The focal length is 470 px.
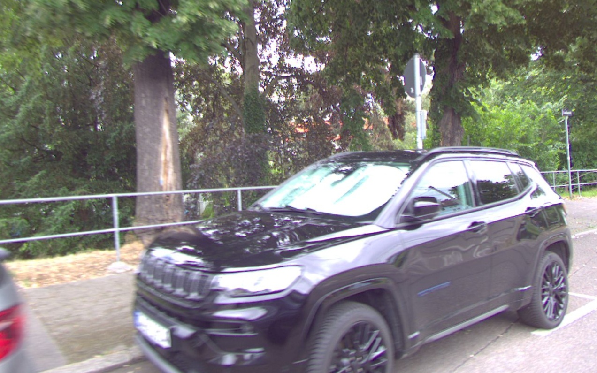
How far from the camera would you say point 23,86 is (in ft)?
45.3

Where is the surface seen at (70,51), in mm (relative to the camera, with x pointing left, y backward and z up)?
(7841, -15226, 4437)

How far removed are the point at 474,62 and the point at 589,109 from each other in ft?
46.7

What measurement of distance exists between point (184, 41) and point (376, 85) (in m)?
9.02

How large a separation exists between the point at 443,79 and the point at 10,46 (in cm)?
958

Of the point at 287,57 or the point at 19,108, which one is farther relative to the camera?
the point at 287,57

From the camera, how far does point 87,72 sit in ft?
50.2

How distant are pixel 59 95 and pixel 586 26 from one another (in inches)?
564

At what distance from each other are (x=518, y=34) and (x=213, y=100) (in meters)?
9.45

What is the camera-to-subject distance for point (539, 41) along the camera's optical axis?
1213 centimetres

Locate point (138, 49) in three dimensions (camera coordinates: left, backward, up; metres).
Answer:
(2.12, -5.94, 1.74)

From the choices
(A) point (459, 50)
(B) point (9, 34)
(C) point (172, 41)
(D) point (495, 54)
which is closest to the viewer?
(C) point (172, 41)

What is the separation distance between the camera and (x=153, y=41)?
229 inches

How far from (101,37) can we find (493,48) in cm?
951

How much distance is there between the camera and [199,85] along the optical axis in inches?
688

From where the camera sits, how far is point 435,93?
12.0m

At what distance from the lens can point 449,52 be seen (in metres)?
11.6

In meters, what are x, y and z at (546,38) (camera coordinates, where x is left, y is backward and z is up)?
(-6.27, -12.15, 3.64)

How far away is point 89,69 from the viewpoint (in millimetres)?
15837

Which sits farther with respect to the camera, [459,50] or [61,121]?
[61,121]

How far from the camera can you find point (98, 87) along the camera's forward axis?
1322cm

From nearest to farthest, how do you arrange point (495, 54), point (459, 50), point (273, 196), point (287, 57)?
point (273, 196) → point (459, 50) → point (495, 54) → point (287, 57)

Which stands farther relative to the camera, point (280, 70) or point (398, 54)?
point (280, 70)
